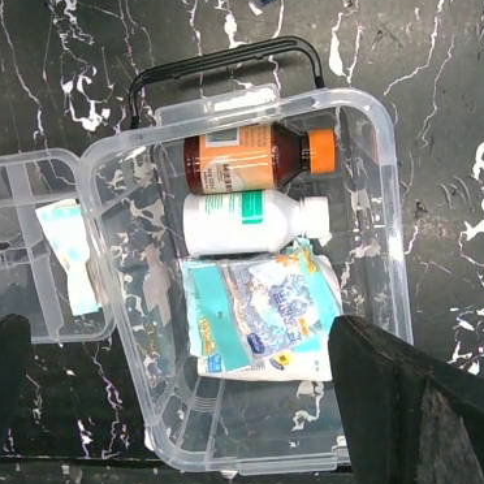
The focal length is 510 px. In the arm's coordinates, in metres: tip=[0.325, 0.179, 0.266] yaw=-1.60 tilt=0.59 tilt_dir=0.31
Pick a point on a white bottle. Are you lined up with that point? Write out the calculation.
White bottle: at (259, 221)
Where the gripper would land: (254, 191)
Offset right in the picture ≈ 0.005 m
Offset up in the picture ≈ -0.019 m
Picture right, in the arm's axes = (cos(yaw), sin(yaw)) = (cos(-1.60), sin(-1.60)) = (-0.029, -1.000)
Picture up, in the arm's axes = (-sin(yaw), cos(yaw)) = (1.000, -0.029)
Move = offset right × picture right + offset up × picture up = 0.005 × (-0.029, -1.000) + (-0.019) × (1.000, -0.029) = (-0.019, -0.004) m
Goal = tip + move = (0.325, 0.179) + (-0.019, -0.004) = (0.306, 0.175) m
Distance to move = √((-0.019)² + (-0.004)²) = 0.019 m
Lined up (within 0.02 m)? 0.019 < 0.02, so yes
